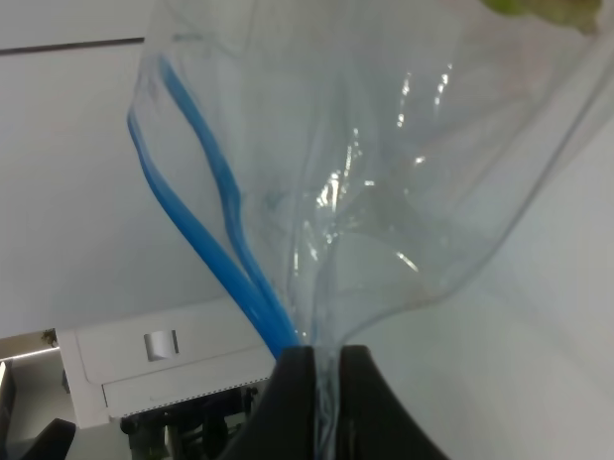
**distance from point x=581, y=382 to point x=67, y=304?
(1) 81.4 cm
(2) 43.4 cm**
1

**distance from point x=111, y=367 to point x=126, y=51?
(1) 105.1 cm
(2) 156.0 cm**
1

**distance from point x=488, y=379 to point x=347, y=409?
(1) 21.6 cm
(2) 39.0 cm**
1

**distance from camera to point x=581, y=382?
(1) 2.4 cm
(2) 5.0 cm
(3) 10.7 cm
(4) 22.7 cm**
4

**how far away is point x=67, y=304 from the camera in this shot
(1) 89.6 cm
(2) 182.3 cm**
1

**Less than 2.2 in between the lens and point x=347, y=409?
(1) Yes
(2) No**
2

